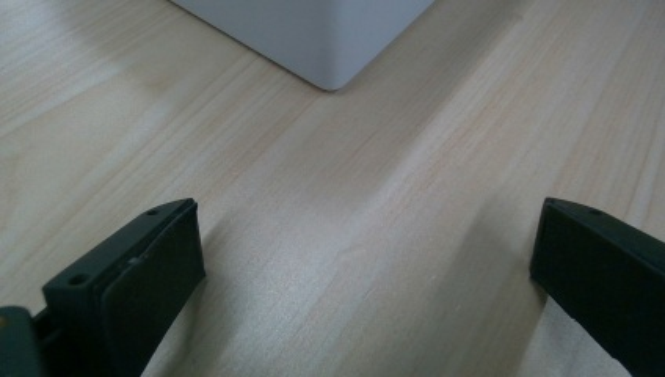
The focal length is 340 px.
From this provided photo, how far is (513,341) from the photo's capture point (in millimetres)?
90

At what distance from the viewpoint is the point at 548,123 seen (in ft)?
0.40

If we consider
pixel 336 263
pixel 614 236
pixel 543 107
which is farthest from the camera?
pixel 543 107

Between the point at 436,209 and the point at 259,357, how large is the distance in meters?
0.07

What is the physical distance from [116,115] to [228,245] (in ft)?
0.23

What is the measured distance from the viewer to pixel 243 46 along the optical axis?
0.474 feet

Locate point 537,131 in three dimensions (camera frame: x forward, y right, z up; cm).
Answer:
(11.9, 7.2, 2.0)

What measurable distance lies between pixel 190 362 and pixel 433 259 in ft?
0.24

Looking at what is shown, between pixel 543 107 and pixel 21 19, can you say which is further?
pixel 21 19

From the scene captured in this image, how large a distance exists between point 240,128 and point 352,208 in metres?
0.05

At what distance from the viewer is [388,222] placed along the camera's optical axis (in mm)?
107

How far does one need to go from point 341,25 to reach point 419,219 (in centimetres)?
6.5

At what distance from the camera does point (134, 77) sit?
137 millimetres

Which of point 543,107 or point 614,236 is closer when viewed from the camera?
point 614,236

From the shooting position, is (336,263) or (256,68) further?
(256,68)

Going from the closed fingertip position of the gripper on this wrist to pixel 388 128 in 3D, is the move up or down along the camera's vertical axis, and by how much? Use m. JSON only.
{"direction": "up", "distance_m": 0.029}

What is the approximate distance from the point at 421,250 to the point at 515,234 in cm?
3.0

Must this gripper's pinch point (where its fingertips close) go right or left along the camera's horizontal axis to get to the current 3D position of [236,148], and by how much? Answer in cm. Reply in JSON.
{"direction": "left", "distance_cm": 4.4}

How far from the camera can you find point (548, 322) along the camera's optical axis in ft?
0.30

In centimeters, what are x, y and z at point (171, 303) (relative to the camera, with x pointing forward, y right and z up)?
(7.2, -3.4, -2.5)

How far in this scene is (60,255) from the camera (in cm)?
10.4

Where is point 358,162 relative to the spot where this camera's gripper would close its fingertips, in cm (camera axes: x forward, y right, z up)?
(0.3, -0.1, 1.6)

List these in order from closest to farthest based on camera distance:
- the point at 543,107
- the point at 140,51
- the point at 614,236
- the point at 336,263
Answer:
the point at 614,236, the point at 336,263, the point at 543,107, the point at 140,51

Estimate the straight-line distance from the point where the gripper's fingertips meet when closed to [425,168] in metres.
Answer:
0.03

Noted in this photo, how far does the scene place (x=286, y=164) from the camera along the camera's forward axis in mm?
117

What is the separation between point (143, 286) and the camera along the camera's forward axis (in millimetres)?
63

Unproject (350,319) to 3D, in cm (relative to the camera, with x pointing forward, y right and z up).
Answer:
(9.4, 0.5, -3.6)
